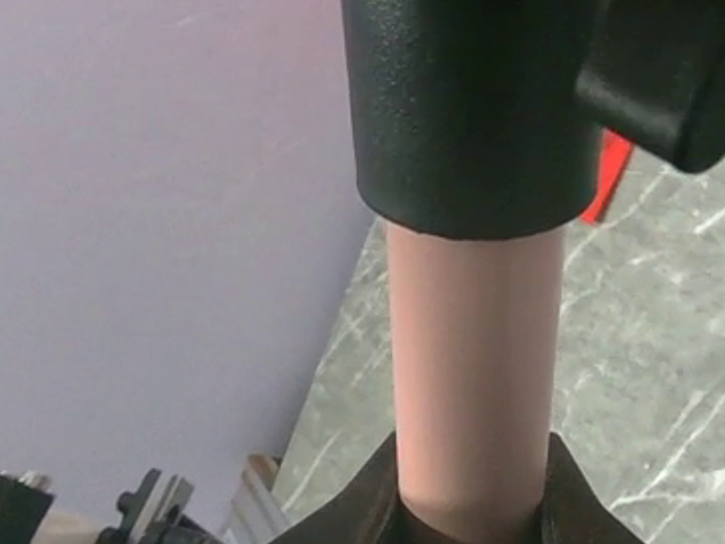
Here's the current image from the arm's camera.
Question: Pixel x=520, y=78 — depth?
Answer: Depth: 0.077 m.

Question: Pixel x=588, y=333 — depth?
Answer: Depth: 0.489 m.

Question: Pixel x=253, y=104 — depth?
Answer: Depth: 0.690 m.

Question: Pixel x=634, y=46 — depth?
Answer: Depth: 0.068 m.

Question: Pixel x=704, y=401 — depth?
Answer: Depth: 0.411 m.

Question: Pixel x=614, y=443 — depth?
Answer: Depth: 0.456 m.

